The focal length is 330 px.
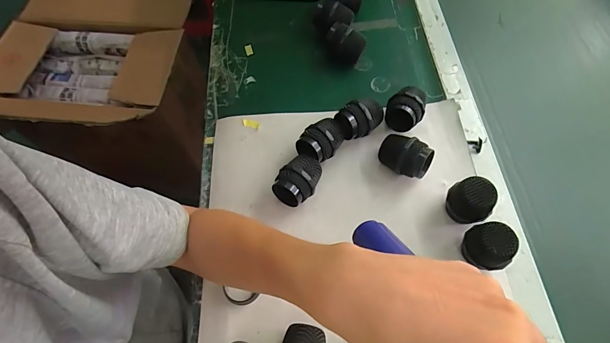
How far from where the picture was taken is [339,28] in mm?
494

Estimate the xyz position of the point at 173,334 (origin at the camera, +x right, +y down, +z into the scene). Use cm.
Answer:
(-18.0, 22.4, 45.9)

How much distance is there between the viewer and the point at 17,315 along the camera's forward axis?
24.8 cm

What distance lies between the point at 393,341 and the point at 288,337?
0.196 metres

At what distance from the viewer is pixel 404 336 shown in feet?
0.535

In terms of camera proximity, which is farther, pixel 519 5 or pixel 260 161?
pixel 519 5

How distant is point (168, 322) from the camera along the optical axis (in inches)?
18.12

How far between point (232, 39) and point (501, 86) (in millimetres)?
442

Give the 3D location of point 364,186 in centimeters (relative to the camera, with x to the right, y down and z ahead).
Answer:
(7.7, 1.9, 42.7)

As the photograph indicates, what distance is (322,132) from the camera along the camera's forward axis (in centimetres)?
41.7

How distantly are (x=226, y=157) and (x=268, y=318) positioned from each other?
0.696 feet

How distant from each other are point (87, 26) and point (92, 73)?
0.133 m

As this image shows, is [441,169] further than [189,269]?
Yes

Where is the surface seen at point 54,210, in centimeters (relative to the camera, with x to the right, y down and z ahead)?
(-17.2, 2.7, 23.0)

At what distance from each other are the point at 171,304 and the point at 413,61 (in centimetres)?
50.4

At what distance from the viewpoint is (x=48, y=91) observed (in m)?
0.937

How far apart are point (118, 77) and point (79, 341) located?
0.795 metres

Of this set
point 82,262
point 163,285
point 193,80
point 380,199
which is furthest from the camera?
point 193,80

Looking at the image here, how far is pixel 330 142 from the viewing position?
41.7 centimetres

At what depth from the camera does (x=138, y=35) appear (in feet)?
3.025

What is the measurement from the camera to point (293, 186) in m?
0.391

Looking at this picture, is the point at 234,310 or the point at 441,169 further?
the point at 441,169

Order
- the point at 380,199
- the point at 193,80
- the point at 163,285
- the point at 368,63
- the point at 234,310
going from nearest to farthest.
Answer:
the point at 234,310 → the point at 380,199 → the point at 163,285 → the point at 368,63 → the point at 193,80
